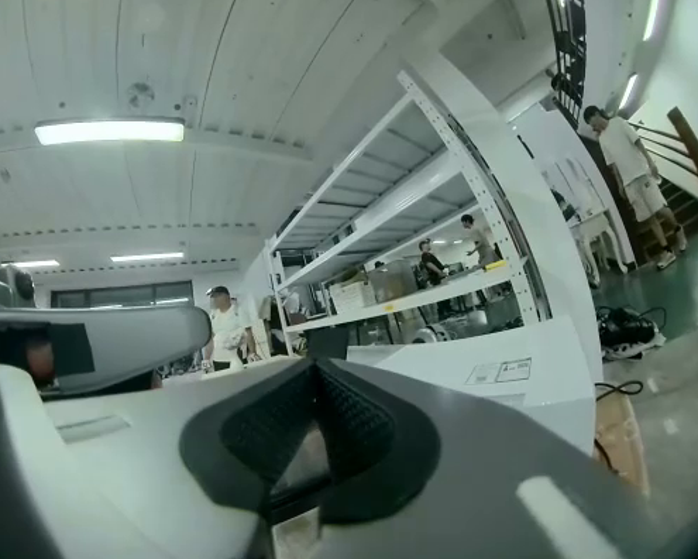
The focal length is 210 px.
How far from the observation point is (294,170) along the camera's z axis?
95.91 inches

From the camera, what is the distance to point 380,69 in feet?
4.259

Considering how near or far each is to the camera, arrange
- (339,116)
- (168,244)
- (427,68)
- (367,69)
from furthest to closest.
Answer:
(168,244) → (339,116) → (367,69) → (427,68)

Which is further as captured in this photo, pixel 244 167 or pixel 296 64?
pixel 244 167

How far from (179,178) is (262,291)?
333.8 cm

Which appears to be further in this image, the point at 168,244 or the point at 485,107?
the point at 168,244

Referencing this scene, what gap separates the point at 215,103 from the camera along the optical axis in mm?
1195

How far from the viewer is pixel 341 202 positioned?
1605 mm

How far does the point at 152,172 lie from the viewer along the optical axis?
152.7 cm

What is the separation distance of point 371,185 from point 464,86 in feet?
2.932

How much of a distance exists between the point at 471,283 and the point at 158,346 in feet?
2.831

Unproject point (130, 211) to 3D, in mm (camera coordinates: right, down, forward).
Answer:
(-2800, -820, 1833)

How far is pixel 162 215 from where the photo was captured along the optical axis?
2.218 m

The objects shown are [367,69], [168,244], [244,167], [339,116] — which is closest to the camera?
[367,69]

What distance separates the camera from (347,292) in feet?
6.032

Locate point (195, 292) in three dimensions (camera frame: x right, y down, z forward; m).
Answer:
(-3.255, 0.356, 3.895)

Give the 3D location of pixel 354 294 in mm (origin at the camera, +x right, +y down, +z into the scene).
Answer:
(48, 125, 1798)

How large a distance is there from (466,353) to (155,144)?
257.2 cm

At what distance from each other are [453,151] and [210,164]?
232.9cm

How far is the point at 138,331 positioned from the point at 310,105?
7.401ft

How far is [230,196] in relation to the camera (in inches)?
98.15

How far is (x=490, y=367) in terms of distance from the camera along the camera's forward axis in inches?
12.17

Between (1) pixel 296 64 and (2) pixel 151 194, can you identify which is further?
(2) pixel 151 194
